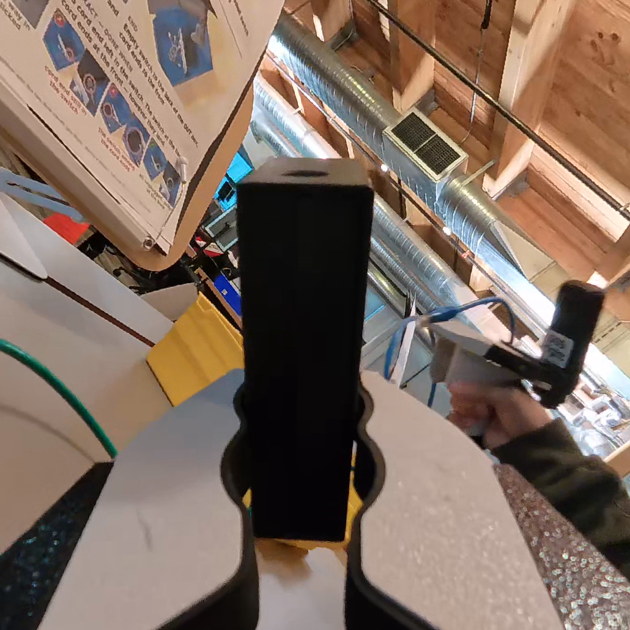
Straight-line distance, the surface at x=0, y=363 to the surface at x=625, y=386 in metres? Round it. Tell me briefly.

About 4.2 metres, straight-line.

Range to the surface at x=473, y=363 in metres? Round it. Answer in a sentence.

The depth is 0.5 metres.

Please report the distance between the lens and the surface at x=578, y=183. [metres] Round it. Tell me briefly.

Approximately 4.3 metres.

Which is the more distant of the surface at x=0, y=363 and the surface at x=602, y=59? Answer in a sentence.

I'd go with the surface at x=602, y=59.

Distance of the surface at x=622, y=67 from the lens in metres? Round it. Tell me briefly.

3.4 metres, roughly.

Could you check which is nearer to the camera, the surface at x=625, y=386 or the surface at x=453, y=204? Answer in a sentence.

That's the surface at x=625, y=386.

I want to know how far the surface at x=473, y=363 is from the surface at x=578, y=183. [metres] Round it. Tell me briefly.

Estimated: 4.4 metres.

